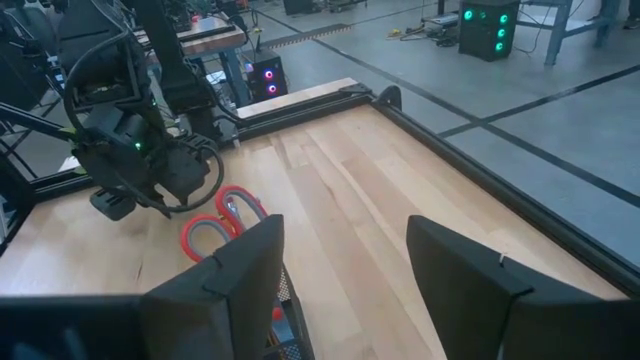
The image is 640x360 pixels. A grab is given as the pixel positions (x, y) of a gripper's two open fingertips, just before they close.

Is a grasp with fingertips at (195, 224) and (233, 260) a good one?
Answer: No

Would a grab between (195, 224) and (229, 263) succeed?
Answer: No

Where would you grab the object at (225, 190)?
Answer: [[231, 199], [267, 237]]

